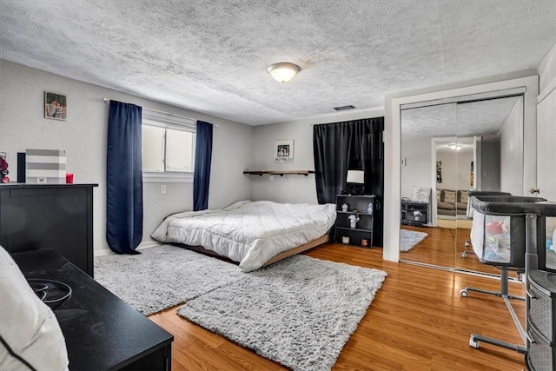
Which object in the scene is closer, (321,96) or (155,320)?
(155,320)

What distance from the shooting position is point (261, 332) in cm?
185

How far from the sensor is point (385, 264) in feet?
11.4

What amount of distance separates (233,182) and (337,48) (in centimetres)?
362

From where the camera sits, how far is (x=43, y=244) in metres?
1.54

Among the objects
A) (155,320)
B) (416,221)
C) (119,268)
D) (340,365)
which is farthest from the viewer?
(416,221)

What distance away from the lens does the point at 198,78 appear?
10.4ft

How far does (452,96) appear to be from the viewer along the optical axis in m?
3.23

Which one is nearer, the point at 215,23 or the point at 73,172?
the point at 215,23

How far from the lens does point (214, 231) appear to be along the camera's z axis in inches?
140

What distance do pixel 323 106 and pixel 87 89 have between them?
325cm

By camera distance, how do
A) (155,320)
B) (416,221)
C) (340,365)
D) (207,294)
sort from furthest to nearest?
(416,221) > (207,294) > (155,320) > (340,365)

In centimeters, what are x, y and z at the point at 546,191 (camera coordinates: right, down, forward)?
(233, 5, 235)

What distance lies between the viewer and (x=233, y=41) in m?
2.30

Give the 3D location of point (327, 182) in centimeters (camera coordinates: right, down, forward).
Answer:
(90, -6, 486)

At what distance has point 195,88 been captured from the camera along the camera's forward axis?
3500mm

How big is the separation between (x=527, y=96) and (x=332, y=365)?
127 inches

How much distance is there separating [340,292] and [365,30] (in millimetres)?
2247

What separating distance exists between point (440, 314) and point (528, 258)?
3.08ft

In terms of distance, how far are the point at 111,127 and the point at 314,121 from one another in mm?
3307

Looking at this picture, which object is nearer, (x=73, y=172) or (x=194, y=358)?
(x=194, y=358)

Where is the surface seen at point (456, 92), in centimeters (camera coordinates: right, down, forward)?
(210, -110, 319)

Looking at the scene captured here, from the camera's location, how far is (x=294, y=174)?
17.5 ft
